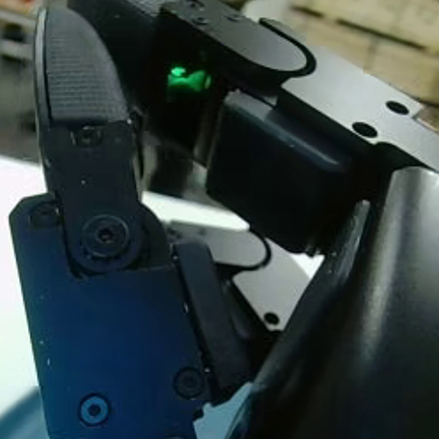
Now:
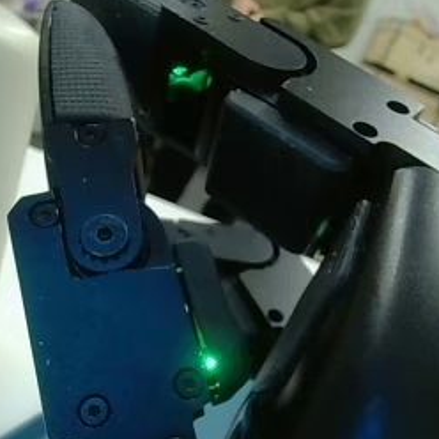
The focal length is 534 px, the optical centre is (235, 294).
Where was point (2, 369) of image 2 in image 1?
out of view
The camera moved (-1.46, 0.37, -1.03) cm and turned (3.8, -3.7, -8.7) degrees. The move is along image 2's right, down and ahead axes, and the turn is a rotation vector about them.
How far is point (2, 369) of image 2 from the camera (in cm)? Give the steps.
Match in image 1: out of view, so can't triangulate
Estimated depth: about 28.9 cm
